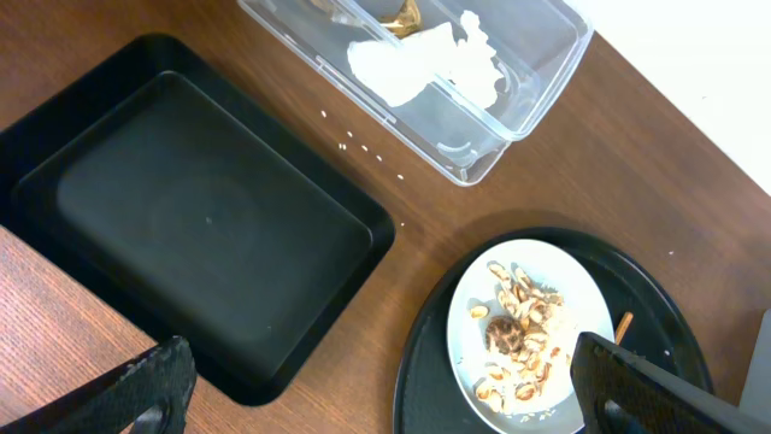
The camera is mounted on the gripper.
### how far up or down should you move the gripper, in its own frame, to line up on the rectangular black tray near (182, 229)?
down: 8.0cm

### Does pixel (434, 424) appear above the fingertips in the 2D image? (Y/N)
N

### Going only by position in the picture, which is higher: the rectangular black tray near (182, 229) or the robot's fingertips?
the rectangular black tray near (182, 229)

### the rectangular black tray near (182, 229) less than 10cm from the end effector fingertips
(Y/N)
N

